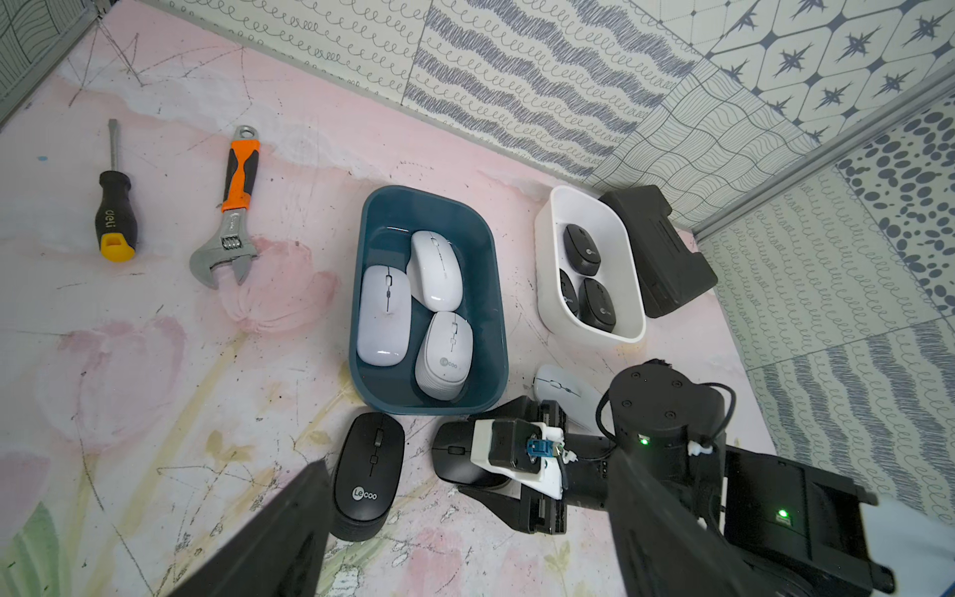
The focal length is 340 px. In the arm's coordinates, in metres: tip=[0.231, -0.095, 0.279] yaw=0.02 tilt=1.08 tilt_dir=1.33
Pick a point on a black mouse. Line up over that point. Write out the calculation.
Black mouse: at (373, 450)
Going straight down, the gripper lands at: (346, 500)
Gap right in the image ≈ 0.017 m
Gap up in the image ≈ 0.037 m
Image right, in the arm's axes = (cos(yaw), sin(yaw)) = (cos(0.02), sin(0.02)) = (1.000, 0.020)
Image up, in the arm's axes = (-sin(yaw), cos(yaw)) = (-0.020, 1.000)
Move = gap right * image right + gap up * image up = 0.017 * (1.000, 0.020) + 0.037 * (-0.020, 1.000) = (0.016, 0.037) m
New position = tip + move = (0.231, -0.095) + (0.016, 0.037) = (0.247, -0.058) m
Length of the move = sqrt(0.016^2 + 0.037^2) = 0.040 m
Already lined up (within 0.02 m)? 0.040 >= 0.02, so no
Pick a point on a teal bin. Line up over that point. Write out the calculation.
Teal bin: at (403, 210)
Going straight down, the gripper lands at: (346, 500)
Gap right in the image ≈ 0.012 m
Gap up in the image ≈ 0.296 m
Image right, in the arm's axes = (cos(yaw), sin(yaw)) = (cos(0.02), sin(0.02)) = (1.000, 0.020)
Image up, in the arm's axes = (-sin(yaw), cos(yaw)) = (-0.020, 1.000)
Move = gap right * image right + gap up * image up = 0.012 * (1.000, 0.020) + 0.296 * (-0.020, 1.000) = (0.006, 0.296) m
New position = tip + move = (0.231, -0.095) + (0.006, 0.296) = (0.237, 0.201) m
Length of the move = sqrt(0.006^2 + 0.296^2) = 0.296 m
Already lined up (within 0.02 m)? 0.296 >= 0.02, so no
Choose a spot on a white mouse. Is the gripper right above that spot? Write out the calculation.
White mouse: at (386, 291)
Going straight down, the gripper lands at: (346, 500)
Gap right in the image ≈ 0.008 m
Gap up in the image ≈ 0.190 m
Image right, in the arm's axes = (cos(yaw), sin(yaw)) = (cos(0.02), sin(0.02)) = (1.000, 0.020)
Image up, in the arm's axes = (-sin(yaw), cos(yaw)) = (-0.020, 1.000)
Move = gap right * image right + gap up * image up = 0.008 * (1.000, 0.020) + 0.190 * (-0.020, 1.000) = (0.004, 0.190) m
New position = tip + move = (0.231, -0.095) + (0.004, 0.190) = (0.235, 0.095) m
Length of the move = sqrt(0.004^2 + 0.190^2) = 0.190 m
Lined up (within 0.02 m)? 0.190 >= 0.02, so no
